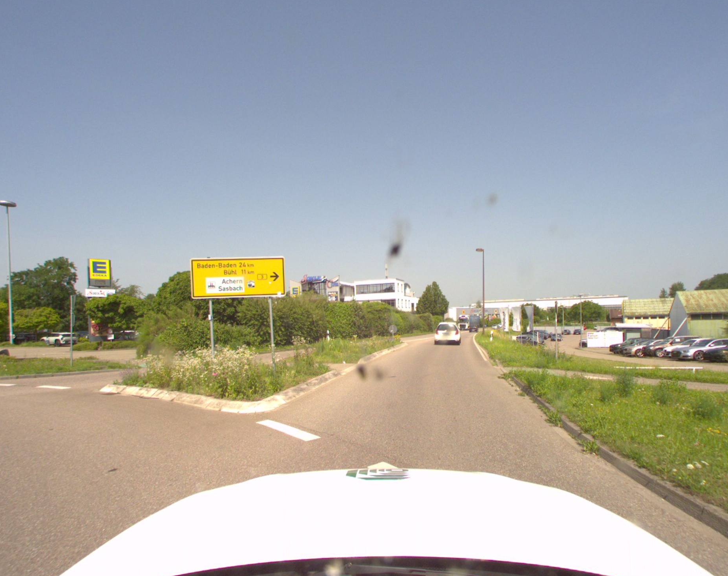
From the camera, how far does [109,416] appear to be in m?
6.77

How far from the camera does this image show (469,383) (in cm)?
920

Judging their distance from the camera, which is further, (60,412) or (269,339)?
(269,339)

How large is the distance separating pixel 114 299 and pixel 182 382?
101 feet

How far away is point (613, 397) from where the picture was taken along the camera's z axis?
6497 millimetres

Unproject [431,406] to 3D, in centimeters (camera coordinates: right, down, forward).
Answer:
(124, 214, 680)

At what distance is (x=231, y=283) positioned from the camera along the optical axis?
432 inches

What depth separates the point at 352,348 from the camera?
55.8 feet

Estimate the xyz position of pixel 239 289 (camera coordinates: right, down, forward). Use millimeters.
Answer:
(-3526, 80, 10998)

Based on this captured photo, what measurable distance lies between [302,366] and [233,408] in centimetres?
371

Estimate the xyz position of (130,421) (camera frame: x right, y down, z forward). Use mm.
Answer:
(-3934, 2231, 6348)

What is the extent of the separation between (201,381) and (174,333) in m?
12.5

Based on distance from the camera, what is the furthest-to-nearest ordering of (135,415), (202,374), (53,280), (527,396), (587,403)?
(53,280) → (202,374) → (527,396) → (135,415) → (587,403)

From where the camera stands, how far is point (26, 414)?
23.7 feet

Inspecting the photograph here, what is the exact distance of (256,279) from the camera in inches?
436

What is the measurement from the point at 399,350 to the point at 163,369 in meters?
12.3

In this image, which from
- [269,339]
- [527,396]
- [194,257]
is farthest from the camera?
[269,339]

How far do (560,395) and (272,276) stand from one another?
7937 mm

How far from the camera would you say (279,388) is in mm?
8411

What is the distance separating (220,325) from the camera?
74.8ft

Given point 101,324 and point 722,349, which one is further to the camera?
point 101,324

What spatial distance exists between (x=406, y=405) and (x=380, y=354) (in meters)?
10.5

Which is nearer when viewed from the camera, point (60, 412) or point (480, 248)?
point (60, 412)
